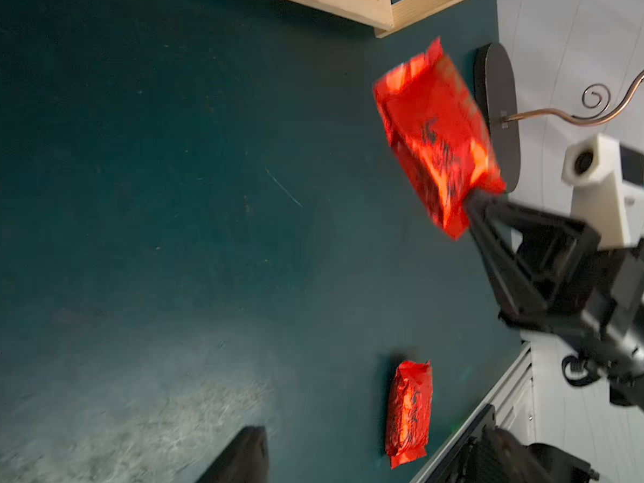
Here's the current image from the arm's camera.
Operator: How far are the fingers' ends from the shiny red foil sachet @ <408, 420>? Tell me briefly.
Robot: About 28.3 centimetres.
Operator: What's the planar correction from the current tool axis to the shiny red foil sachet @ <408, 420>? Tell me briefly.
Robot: Move the gripper 3.1 centimetres right and 21.5 centimetres down.
